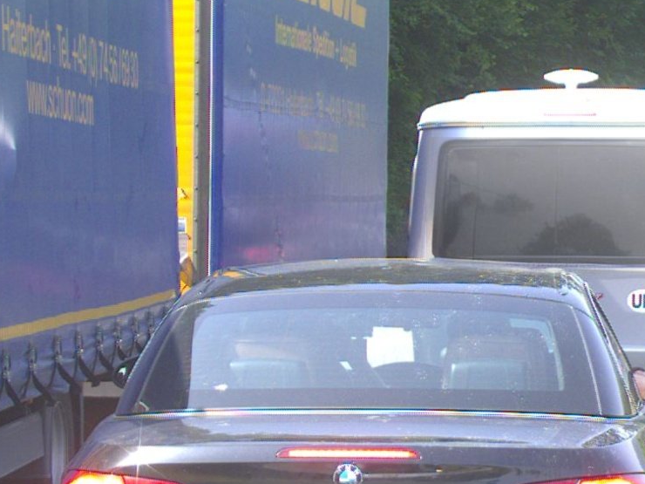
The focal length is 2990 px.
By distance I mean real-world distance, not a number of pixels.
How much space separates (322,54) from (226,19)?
7.65ft

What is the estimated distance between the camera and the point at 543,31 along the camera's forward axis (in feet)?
151

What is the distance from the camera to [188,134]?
1665cm

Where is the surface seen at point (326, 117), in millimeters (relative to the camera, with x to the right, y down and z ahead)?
(29, -866, 20942)

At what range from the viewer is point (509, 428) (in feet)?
25.2

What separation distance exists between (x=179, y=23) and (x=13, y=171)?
6701mm

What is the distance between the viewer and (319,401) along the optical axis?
743 cm

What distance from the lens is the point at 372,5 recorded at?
23.1 m

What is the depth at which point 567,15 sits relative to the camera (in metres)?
50.6

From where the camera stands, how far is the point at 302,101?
19878 millimetres

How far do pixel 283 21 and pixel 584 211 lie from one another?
280cm

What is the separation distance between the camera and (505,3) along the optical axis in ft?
148

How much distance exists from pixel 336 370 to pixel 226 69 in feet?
33.3

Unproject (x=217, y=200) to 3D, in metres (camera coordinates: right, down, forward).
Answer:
(-0.64, -0.26, 18.35)

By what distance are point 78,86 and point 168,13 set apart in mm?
2995

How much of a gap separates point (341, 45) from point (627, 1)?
35008 millimetres

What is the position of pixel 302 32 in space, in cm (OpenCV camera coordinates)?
(-13, -137, 1980)

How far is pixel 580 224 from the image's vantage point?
17.3 meters
